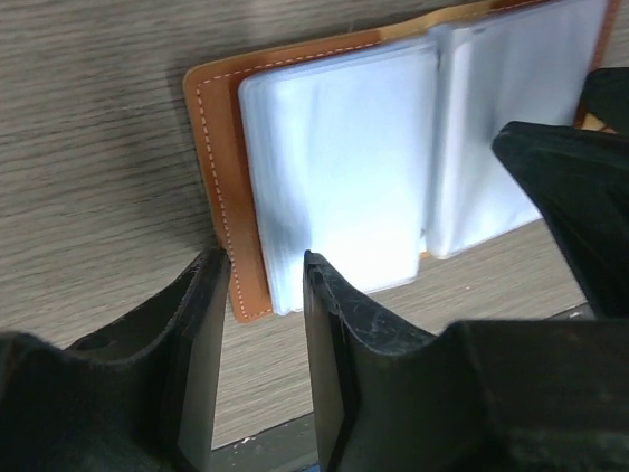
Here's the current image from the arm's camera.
<question>Does reaching the card holder at 212,83 mean moving the hand left or right?</question>
<answer>left</answer>
<question>How much does the wrist need to advance for the fingertips to be even with the card holder at 212,83? Answer in cm.</question>
<answer>2.0</answer>
